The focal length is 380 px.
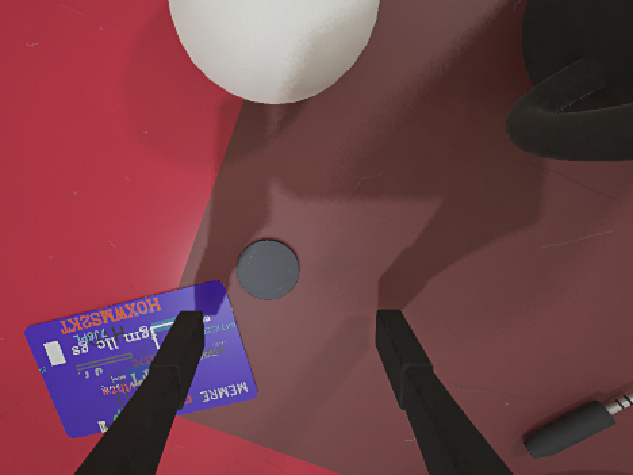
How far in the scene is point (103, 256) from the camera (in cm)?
14.5

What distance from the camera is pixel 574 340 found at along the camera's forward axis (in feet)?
0.55

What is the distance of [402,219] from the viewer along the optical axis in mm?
148

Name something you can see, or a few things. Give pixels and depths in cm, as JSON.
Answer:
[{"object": "card", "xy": [122, 349], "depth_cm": 15.5}, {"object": "plug", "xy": [576, 426], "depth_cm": 16.8}, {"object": "coin", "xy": [268, 268], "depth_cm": 14.8}]

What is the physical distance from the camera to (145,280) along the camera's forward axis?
0.15 meters

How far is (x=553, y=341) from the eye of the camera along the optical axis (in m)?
0.17

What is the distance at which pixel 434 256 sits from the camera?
0.15 meters

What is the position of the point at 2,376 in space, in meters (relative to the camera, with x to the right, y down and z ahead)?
(-0.134, 0.058, 0.156)

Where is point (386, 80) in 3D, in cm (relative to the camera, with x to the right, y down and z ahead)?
(2.4, -5.6, 13.3)

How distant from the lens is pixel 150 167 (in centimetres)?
13.6

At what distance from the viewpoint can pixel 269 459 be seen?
17.5 cm
